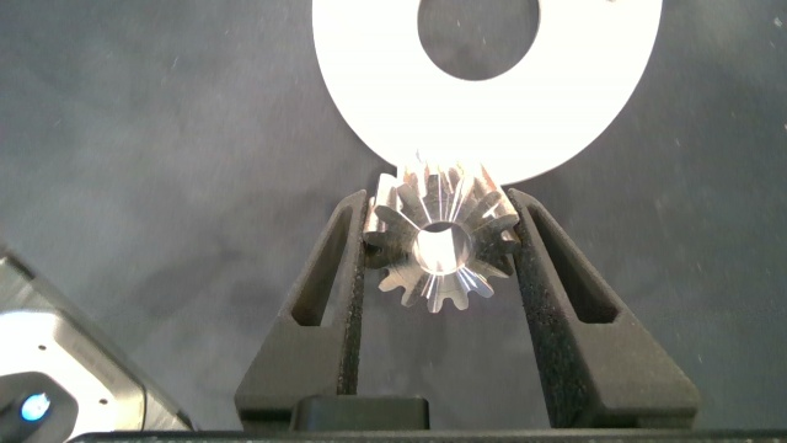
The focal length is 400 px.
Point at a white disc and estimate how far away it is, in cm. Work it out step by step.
Pixel: (518, 121)
Endpoints: (330, 91), (632, 91)
Apparent span = 632 − 330 = 302 px
Actual span ≈ 12.4 cm
Distance from the camera = focal length × actual span ÷ apparent span = 400 × 12.4 ÷ 302 = 16.4 cm
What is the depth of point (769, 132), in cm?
16.3
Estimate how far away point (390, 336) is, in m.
0.214
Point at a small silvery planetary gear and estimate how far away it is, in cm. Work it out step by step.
Pixel: (433, 252)
Endpoints: (364, 235), (516, 240)
Apparent span = √((516 − 364)² + (240 − 235)²) = 152 px
Actual span ≈ 4.0 cm
Distance from the camera = focal length × actual span ÷ apparent span = 400 × 4.0 ÷ 152 = 10.5 cm
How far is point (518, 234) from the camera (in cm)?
10.7
